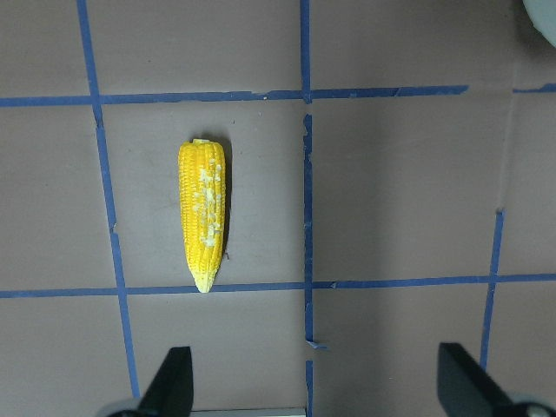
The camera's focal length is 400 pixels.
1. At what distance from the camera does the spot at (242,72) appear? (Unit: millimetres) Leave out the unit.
445
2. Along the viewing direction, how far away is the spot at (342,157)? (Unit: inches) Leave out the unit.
18.6
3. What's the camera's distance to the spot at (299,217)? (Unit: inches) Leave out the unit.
19.4
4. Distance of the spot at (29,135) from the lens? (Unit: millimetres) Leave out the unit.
459
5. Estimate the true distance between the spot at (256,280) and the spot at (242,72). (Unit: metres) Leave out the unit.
0.251
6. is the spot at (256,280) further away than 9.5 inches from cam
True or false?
True
